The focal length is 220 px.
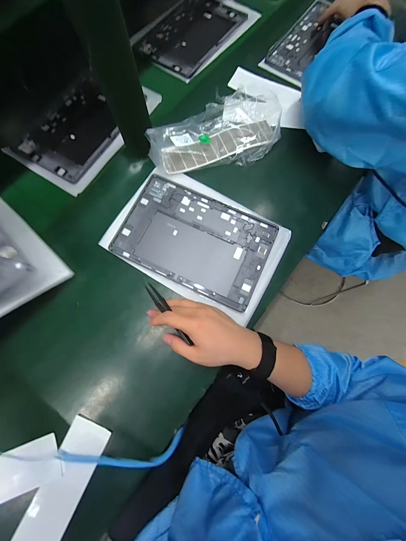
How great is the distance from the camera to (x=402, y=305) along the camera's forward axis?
39.99 inches

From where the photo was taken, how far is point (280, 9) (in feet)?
1.838

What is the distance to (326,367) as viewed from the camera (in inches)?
12.86

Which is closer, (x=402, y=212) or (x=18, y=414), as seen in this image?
(x=18, y=414)

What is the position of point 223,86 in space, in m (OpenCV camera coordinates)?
(0.044, -0.398, 0.482)

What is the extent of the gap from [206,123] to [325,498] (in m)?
0.560

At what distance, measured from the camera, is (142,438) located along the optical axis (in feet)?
1.078

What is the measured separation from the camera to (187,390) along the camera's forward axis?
34.5 centimetres

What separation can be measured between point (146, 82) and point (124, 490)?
0.751 metres

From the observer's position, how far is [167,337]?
32.7cm

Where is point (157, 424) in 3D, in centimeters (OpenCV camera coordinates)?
(-6.8, 23.1, 33.4)

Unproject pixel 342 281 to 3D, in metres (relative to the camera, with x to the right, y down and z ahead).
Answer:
(0.692, 0.052, 1.108)

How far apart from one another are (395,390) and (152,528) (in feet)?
1.462

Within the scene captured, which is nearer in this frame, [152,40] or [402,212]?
[402,212]

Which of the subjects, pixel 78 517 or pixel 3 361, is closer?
pixel 78 517

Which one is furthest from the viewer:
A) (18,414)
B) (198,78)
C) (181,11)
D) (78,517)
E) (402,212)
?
(181,11)

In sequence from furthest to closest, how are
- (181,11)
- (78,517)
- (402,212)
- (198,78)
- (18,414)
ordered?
(181,11) > (198,78) > (402,212) > (18,414) > (78,517)

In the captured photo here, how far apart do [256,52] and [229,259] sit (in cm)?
50.5

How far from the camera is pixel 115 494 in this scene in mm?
317

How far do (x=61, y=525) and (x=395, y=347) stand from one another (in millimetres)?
1275

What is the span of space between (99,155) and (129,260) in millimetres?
235

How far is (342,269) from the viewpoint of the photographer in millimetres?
615

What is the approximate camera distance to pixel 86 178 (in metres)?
0.431
